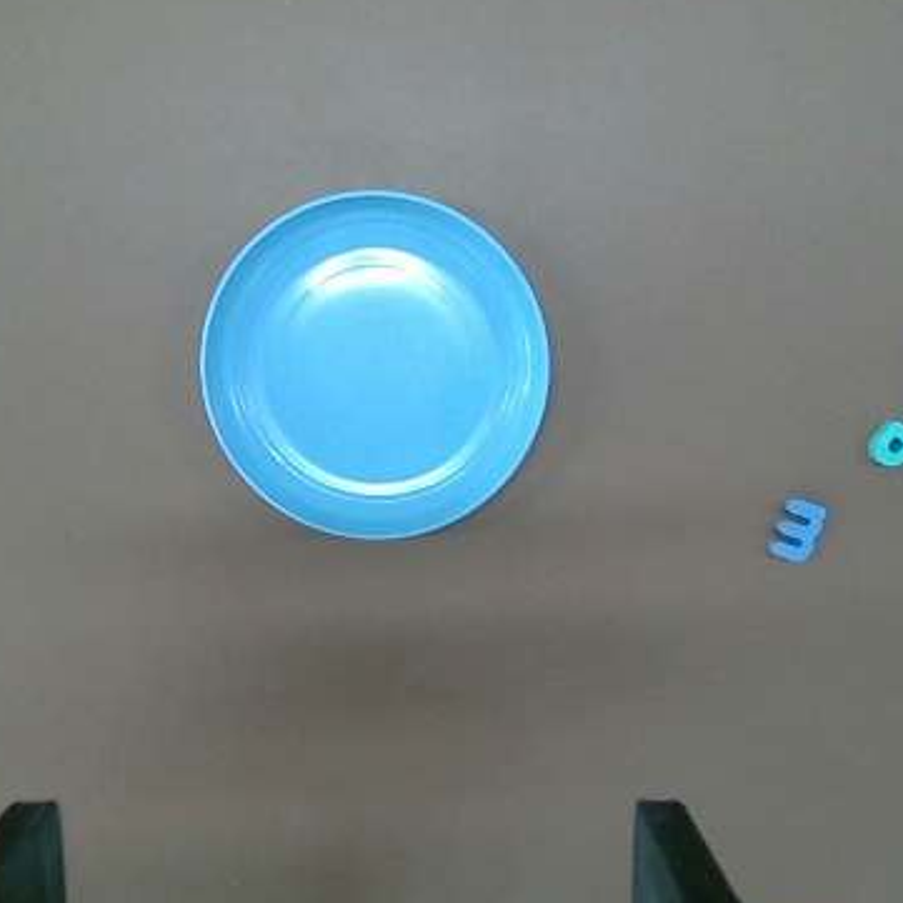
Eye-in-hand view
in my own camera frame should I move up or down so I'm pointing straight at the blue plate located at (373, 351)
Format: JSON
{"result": "up"}
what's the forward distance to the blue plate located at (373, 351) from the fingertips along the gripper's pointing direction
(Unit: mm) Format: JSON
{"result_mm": 411}
